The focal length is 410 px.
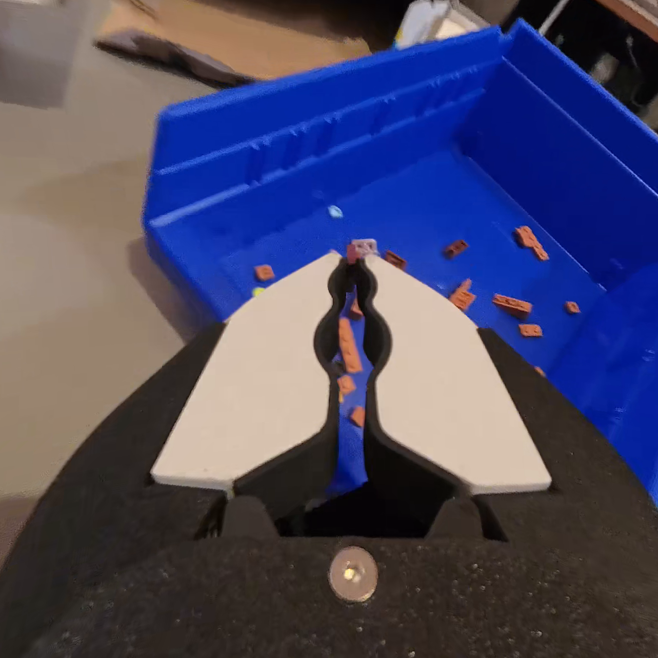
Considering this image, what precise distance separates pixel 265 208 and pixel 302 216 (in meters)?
0.041

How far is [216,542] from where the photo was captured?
57 millimetres

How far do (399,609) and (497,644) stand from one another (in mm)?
11

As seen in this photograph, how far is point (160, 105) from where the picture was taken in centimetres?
27.5

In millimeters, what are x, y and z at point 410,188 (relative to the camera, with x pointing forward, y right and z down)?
(307, 64, -111)

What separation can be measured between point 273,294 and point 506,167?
303 millimetres

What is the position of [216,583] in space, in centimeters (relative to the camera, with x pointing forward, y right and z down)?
(5.3, -1.3, 2.9)

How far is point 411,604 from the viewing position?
0.051 m

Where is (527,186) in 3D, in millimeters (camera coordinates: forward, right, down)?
(323, 166, -120)

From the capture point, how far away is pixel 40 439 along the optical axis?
186 mm

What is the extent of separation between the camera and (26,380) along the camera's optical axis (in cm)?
19.3

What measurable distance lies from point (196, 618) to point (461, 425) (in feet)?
0.155

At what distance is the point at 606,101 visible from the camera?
10.13 inches

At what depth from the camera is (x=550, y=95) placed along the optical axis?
0.912 ft

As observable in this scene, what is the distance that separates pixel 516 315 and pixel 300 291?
8.77 inches

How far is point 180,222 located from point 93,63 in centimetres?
18.5

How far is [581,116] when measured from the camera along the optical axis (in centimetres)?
27.2

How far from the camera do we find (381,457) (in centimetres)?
7.4
